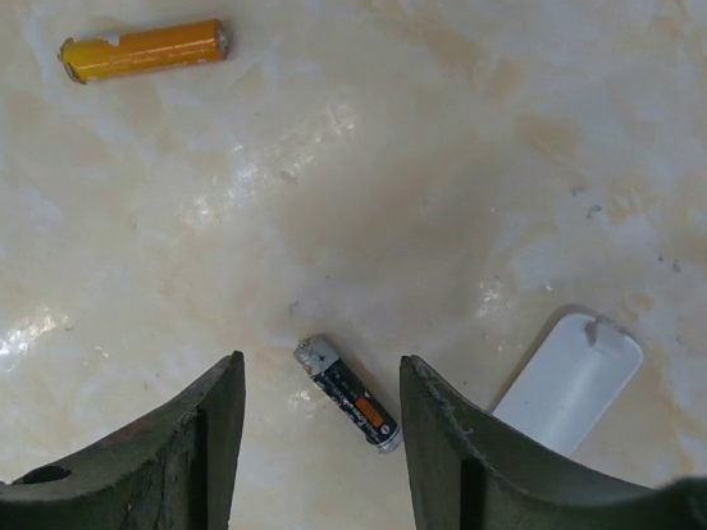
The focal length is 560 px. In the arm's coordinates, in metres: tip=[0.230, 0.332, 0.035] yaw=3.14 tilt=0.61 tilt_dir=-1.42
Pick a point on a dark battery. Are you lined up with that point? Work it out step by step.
Dark battery: at (325, 368)
Where the gripper would land if it went straight down: (328, 344)
Offset right in the picture ≈ 0.000 m
Offset up in the picture ≈ -0.007 m
Picture right, in the arm's axes = (cos(yaw), sin(yaw)) = (cos(3.14), sin(3.14)) = (-1.000, 0.002)
Picture up, in the arm's axes = (-sin(yaw), cos(yaw)) = (-0.002, -1.000)
Move = offset right × picture right + offset up × picture up = 0.000 × (-1.000, 0.002) + (-0.007) × (-0.002, -1.000) = (0.000, 0.007) m
Target = tip + move = (0.230, 0.332) + (0.000, 0.007) = (0.230, 0.339) m
Distance to move = √(0.000² + 0.007²) = 0.007 m
Lined up (within 0.02 m)? 0.007 < 0.02, so yes
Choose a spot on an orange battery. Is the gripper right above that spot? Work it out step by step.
Orange battery: at (182, 45)
Where the gripper would land if it went straight down: (328, 344)
Offset right in the picture ≈ -0.036 m
Offset up in the picture ≈ 0.082 m
Picture right, in the arm's axes = (cos(yaw), sin(yaw)) = (cos(3.14), sin(3.14)) = (-1.000, 0.002)
Picture up, in the arm's axes = (-sin(yaw), cos(yaw)) = (-0.002, -1.000)
Move = offset right × picture right + offset up × picture up = -0.036 × (-1.000, 0.002) + 0.082 × (-0.002, -1.000) = (0.036, -0.082) m
Target = tip + move = (0.230, 0.332) + (0.036, -0.082) = (0.266, 0.250) m
Distance to move = √(0.036² + (-0.082)²) = 0.090 m
Lined up (within 0.02 m)? 0.090 ≥ 0.02, so no
